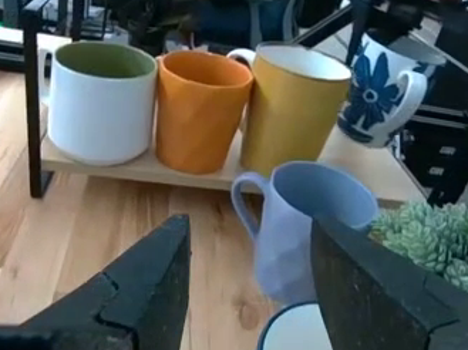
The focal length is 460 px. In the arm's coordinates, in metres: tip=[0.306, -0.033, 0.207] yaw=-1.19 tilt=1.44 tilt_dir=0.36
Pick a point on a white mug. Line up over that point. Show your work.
White mug: pixel (100, 94)
Spot straight below the gripper: below the image
Offset right in the image ~ -0.095 m
Offset up in the image ~ 0.280 m
Image right, in the arm's axes = (cos(yaw), sin(yaw)) = (cos(-1.19), sin(-1.19)) = (0.372, -0.928)
Image up, in the arm's axes = (-sin(yaw), cos(yaw)) = (0.928, 0.372)
Move = offset right * image right + offset up * image up = -0.095 * (0.372, -0.928) + 0.280 * (0.928, 0.372) = (0.225, 0.192) m
Target = tip + move = (0.306, -0.033) + (0.225, 0.192) = (0.531, 0.159) m
Distance to move = sqrt(0.225**2 + 0.192**2) = 0.296 m
Lined up to begin with (within 0.02 m)? 0.296 >= 0.02, so no
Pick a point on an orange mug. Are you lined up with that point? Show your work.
Orange mug: pixel (188, 107)
Spot straight below the gripper: below the image
Offset right in the image ~ -0.019 m
Offset up in the image ~ 0.292 m
Image right, in the arm's axes = (cos(yaw), sin(yaw)) = (cos(-1.19), sin(-1.19)) = (0.372, -0.928)
Image up, in the arm's axes = (-sin(yaw), cos(yaw)) = (0.928, 0.372)
Move = offset right * image right + offset up * image up = -0.019 * (0.372, -0.928) + 0.292 * (0.928, 0.372) = (0.264, 0.126) m
Target = tip + move = (0.306, -0.033) + (0.264, 0.126) = (0.570, 0.093) m
Distance to move = sqrt(0.264**2 + 0.126**2) = 0.293 m
Lined up (within 0.02 m)? 0.293 >= 0.02, so no
